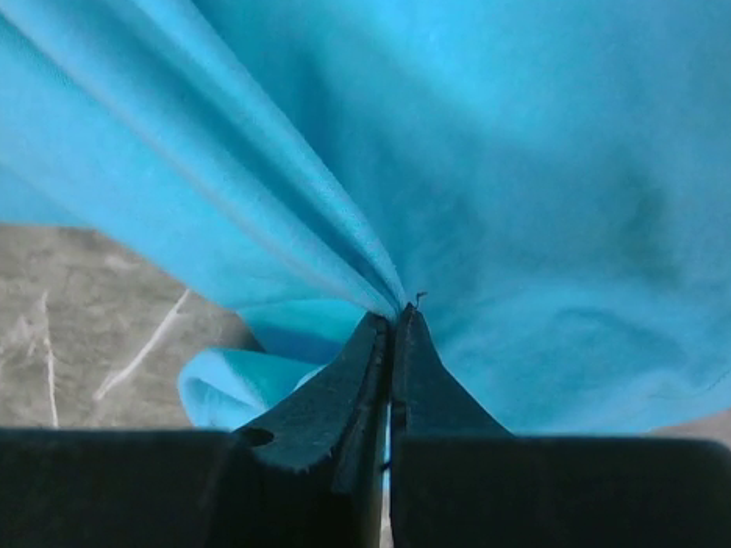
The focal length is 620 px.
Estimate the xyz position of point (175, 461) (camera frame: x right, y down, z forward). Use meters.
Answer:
(-0.010, 0.010, 0.034)

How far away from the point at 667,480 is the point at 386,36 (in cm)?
15.0

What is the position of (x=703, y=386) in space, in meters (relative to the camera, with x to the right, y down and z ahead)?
(0.113, 0.038, 0.196)

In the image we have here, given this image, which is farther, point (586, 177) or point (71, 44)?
point (586, 177)

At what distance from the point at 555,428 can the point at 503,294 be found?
2.22 inches

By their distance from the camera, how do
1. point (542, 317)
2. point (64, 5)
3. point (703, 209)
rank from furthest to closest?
point (542, 317), point (703, 209), point (64, 5)

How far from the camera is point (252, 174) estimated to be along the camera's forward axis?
16.3 cm

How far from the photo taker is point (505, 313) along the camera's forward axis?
0.20 meters

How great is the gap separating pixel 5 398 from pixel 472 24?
221mm

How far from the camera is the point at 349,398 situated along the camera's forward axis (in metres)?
0.09

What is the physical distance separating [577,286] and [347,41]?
0.10 meters

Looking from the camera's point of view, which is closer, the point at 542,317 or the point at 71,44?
the point at 71,44

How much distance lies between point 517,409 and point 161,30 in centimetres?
16.0

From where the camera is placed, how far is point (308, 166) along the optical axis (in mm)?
162

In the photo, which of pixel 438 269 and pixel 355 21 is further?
pixel 438 269

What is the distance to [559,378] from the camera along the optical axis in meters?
0.20

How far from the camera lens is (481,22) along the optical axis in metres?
0.15

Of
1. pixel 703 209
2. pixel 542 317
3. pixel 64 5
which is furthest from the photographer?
pixel 542 317

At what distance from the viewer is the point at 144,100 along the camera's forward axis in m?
0.16

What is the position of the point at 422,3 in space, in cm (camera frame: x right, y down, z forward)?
(1.5, -7.0, 15.4)

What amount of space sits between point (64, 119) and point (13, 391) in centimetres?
12.9

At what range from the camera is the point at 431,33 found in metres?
0.16

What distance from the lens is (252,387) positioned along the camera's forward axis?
0.656ft
